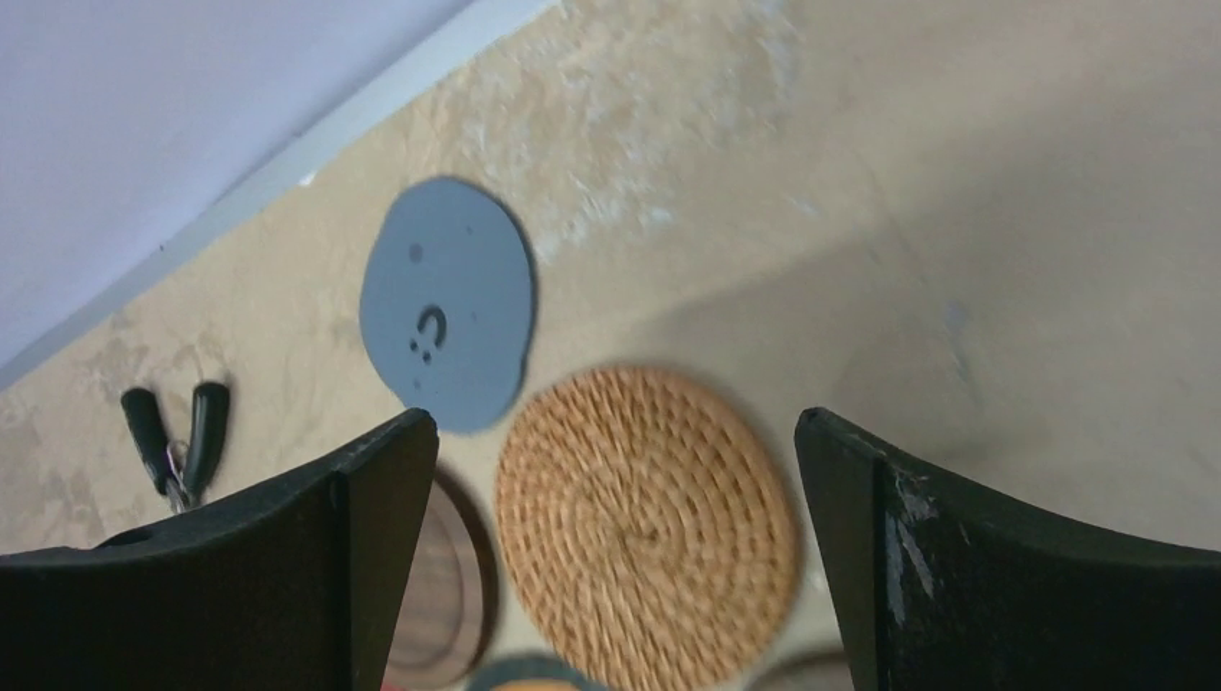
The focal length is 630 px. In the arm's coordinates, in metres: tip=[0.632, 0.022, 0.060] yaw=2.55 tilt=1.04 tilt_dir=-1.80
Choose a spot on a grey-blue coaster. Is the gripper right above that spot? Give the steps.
Grey-blue coaster: at (447, 294)
Where the gripper would land: (673, 414)
Gap right in the picture ≈ -0.086 m
Gap up in the picture ≈ 0.041 m
Picture right, in the arm's axes = (cos(yaw), sin(yaw)) = (cos(2.55), sin(2.55)) = (-0.830, 0.558)
Picture up, in the arm's axes = (-sin(yaw), cos(yaw)) = (-0.558, -0.830)
Move = gap right * picture right + gap up * picture up = -0.086 * (-0.830, 0.558) + 0.041 * (-0.558, -0.830) = (0.049, -0.082) m
Goal = tip + move = (0.632, 0.022) + (0.049, -0.082) = (0.681, -0.060) m
Length of the move = sqrt(0.049^2 + (-0.082)^2) = 0.096 m
Lined up (within 0.02 m)? 0.096 >= 0.02, so no
